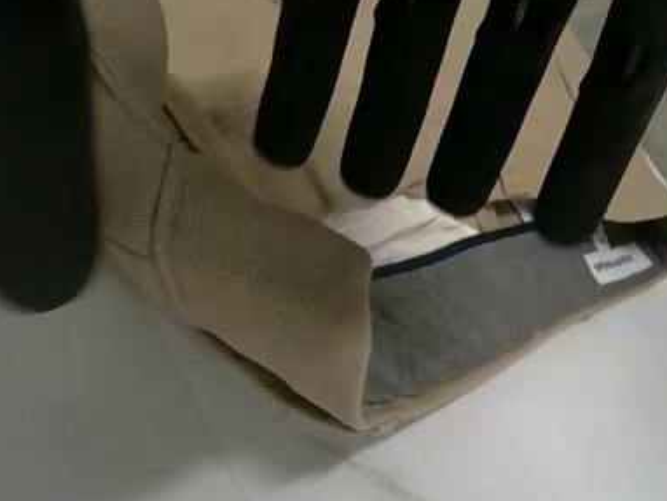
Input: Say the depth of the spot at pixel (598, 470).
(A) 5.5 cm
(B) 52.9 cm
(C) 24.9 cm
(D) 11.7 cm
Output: (C) 24.9 cm
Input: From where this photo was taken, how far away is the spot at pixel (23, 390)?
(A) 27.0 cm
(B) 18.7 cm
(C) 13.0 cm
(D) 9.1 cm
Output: (C) 13.0 cm
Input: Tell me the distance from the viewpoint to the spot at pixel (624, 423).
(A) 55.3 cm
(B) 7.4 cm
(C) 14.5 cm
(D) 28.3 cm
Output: (D) 28.3 cm
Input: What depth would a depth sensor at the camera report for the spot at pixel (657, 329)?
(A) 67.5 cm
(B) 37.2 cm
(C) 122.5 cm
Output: (B) 37.2 cm
